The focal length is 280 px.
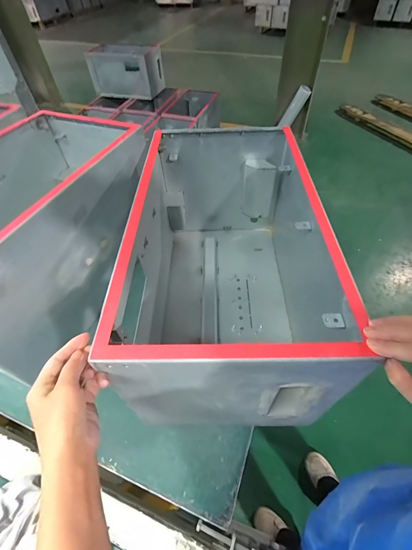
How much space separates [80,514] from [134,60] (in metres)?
2.630

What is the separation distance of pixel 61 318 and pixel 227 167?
0.518m

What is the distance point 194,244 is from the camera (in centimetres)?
83.6

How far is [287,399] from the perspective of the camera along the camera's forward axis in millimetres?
412

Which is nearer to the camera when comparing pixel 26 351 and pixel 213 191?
pixel 26 351

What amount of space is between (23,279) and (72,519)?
36.8 cm

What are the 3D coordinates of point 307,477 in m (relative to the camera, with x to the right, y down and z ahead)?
(0.373, 0.735, 1.051)

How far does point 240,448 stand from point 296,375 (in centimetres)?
27.8

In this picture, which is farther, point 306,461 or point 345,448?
point 345,448

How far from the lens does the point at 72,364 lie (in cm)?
29.2

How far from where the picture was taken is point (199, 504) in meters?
0.467

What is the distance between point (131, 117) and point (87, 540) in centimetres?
242.1

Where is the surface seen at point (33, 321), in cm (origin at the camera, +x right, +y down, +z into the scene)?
(-30.7, 8.1, 51.0)

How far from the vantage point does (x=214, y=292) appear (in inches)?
27.90

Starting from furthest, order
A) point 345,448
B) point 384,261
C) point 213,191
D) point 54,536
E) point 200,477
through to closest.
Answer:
point 384,261 → point 345,448 → point 213,191 → point 200,477 → point 54,536

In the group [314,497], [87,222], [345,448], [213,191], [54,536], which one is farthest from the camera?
[345,448]

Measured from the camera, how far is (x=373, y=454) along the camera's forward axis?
1177mm

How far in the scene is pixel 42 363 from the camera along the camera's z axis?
0.531 m

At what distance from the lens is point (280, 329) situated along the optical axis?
2.089 feet

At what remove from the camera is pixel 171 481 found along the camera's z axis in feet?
1.593

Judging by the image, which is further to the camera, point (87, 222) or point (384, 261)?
point (384, 261)

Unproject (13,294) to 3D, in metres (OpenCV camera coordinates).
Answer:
(-0.311, 0.030, 0.460)

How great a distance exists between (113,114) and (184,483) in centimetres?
247.0
